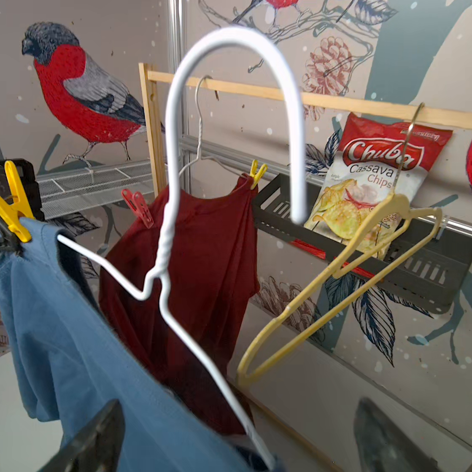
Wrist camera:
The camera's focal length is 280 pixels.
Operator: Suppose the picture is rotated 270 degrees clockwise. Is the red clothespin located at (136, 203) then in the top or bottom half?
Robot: Bottom
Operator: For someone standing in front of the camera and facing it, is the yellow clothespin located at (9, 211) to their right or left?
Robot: Right
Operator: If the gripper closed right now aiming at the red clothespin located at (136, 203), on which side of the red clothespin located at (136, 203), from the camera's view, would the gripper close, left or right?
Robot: Right
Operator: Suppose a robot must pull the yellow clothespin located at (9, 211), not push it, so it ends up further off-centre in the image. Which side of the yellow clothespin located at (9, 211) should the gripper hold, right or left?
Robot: Left
